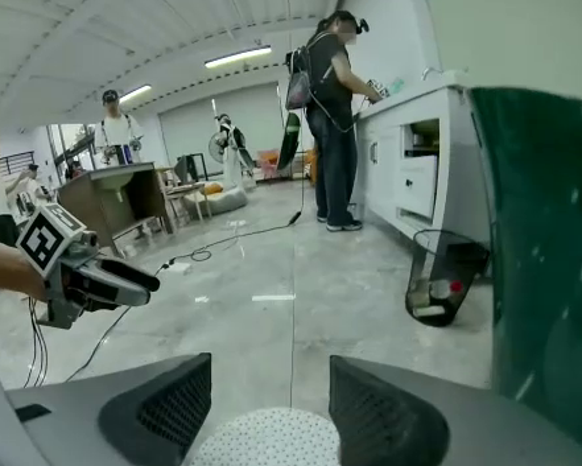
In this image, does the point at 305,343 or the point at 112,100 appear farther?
the point at 112,100

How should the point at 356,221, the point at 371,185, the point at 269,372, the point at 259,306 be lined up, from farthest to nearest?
the point at 356,221 → the point at 371,185 → the point at 259,306 → the point at 269,372

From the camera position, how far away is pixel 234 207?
2599 millimetres

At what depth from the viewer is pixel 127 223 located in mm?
1599

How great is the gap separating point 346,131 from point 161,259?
156.2cm

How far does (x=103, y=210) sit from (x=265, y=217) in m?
1.429

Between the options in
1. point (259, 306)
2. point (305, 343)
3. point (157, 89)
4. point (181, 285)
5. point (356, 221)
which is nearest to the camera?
point (305, 343)

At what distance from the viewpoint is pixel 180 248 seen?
4.785 ft

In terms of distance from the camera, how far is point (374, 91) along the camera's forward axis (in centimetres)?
117.5

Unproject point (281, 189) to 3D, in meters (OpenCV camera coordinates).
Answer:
(-0.172, -0.846, 3.859)

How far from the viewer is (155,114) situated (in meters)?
4.415

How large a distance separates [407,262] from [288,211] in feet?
4.555

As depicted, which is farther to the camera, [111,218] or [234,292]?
[111,218]

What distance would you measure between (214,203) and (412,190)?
2184 millimetres

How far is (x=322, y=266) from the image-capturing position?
1016 mm

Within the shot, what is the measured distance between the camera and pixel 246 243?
1393 mm

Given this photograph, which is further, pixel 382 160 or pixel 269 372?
pixel 382 160

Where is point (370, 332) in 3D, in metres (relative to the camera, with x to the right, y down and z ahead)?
(0.263, 0.313, 0.582)

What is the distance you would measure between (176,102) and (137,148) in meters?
4.023

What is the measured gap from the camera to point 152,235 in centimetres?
192.6

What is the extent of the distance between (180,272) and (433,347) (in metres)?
1.232

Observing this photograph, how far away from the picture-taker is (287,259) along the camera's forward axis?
1119 millimetres

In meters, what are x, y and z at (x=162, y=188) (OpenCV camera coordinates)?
(-1.259, -0.479, 1.757)
